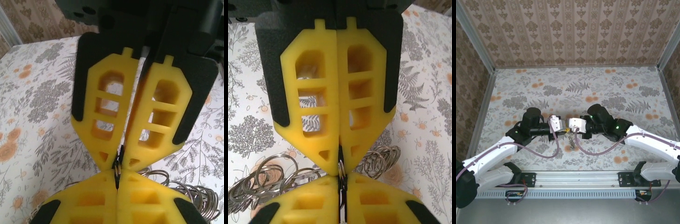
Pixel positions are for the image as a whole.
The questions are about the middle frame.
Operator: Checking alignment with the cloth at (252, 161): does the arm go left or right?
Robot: left
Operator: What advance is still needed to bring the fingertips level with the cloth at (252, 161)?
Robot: 12.2 cm
